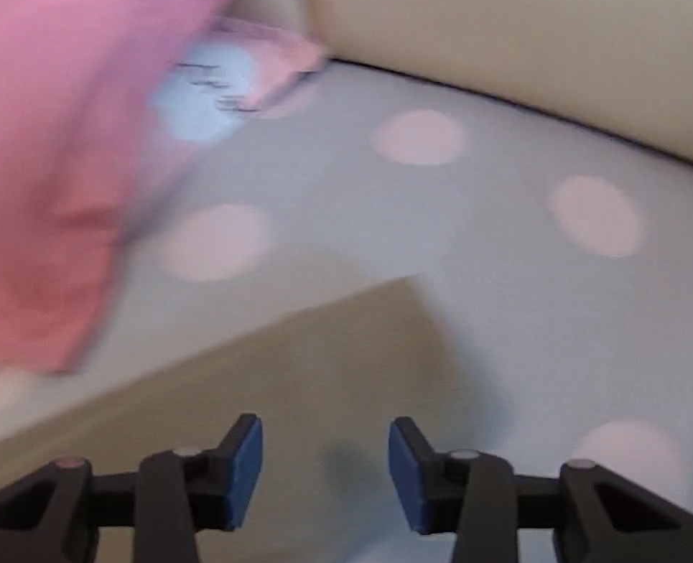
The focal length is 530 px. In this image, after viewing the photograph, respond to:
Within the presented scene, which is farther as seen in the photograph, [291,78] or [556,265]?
[291,78]

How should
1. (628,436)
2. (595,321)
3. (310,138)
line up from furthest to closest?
(310,138) → (595,321) → (628,436)

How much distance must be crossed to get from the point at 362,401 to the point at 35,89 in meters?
0.32

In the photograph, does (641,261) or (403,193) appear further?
(403,193)

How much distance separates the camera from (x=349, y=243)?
36.8 centimetres

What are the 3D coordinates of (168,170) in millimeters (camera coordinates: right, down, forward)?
(-145, -92, 423)

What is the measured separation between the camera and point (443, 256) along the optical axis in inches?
13.86

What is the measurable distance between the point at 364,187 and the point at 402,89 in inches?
5.69

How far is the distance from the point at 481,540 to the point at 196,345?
0.28 m

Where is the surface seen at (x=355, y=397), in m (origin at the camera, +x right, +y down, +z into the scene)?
(0.005, 0.062, 0.289)

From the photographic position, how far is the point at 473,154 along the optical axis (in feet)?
1.37

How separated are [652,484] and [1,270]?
1.436 feet

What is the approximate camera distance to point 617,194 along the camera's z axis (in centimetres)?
37.3

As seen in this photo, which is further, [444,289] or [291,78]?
[291,78]

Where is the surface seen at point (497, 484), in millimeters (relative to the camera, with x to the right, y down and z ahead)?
(26, 34, 86)

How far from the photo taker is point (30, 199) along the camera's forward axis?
33.2 centimetres

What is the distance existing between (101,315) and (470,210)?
0.879 ft

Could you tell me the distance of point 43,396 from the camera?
31.5 centimetres

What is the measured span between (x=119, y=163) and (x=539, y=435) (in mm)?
335

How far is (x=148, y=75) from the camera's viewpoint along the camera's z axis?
39.4cm

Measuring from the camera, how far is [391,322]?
0.32 metres

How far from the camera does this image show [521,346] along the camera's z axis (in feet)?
0.99

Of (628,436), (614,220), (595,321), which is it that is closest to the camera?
(628,436)
